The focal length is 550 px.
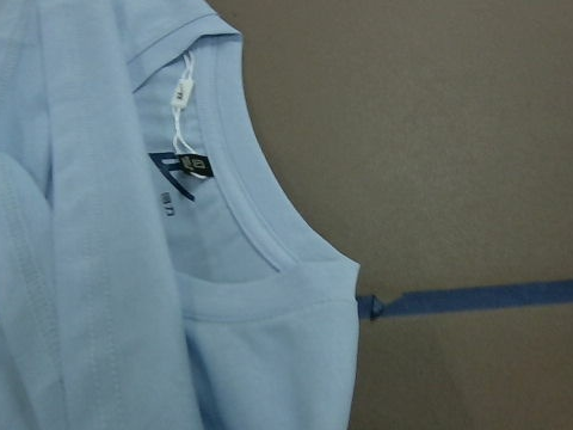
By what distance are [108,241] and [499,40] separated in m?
0.228

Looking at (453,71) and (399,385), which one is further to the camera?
(453,71)

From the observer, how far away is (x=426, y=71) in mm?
291

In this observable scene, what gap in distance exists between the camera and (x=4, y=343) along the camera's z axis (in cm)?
23.0

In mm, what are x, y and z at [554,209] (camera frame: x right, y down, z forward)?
(117, -2, 243)

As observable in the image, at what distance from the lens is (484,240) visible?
0.772ft

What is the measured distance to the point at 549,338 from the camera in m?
0.213

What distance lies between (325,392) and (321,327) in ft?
0.075

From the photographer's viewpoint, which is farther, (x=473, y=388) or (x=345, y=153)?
(x=345, y=153)

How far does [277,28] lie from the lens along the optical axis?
0.313 m

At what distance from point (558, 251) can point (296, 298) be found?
11.3 centimetres

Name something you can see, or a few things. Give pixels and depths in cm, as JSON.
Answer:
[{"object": "collar", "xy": [252, 208], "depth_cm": 25.0}]

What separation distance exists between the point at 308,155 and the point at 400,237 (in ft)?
0.196

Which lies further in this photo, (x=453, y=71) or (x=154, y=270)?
(x=453, y=71)

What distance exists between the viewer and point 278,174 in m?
0.259

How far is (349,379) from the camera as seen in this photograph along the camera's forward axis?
18.8cm

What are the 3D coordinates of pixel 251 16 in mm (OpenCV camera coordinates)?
(-20, -115, 320)

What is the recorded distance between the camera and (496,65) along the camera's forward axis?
290 mm
